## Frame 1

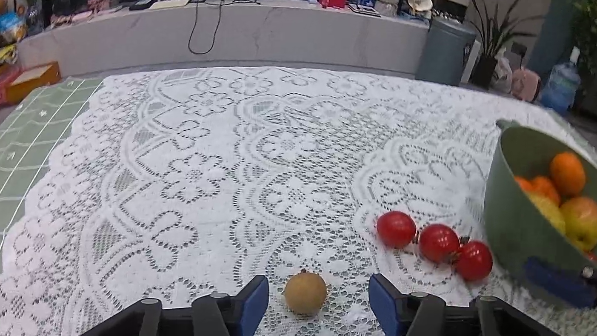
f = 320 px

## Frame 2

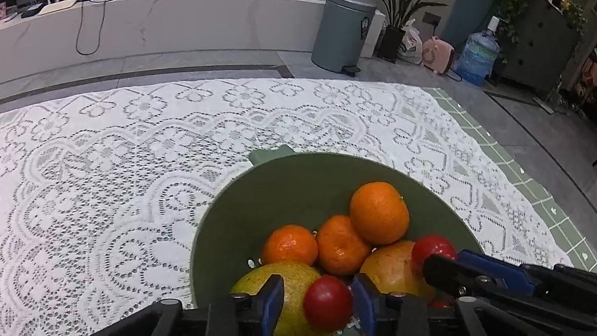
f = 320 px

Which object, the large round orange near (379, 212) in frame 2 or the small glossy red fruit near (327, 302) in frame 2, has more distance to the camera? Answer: The large round orange
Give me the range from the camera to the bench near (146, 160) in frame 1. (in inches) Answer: 11.0 inches
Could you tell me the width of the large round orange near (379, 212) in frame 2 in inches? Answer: 1.7 inches
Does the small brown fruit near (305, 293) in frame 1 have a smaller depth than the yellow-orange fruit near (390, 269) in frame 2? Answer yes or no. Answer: Yes
